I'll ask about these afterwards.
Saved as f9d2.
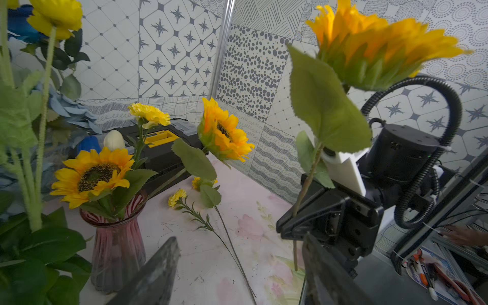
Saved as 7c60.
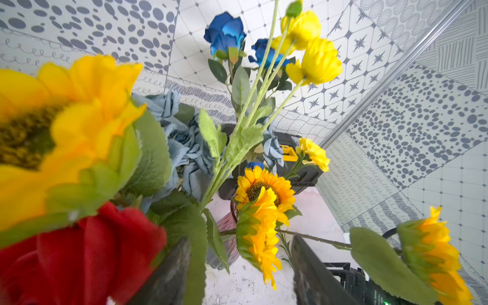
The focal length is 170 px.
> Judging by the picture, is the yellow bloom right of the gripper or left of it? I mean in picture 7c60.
Right.
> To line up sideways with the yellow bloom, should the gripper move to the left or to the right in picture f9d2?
Left.
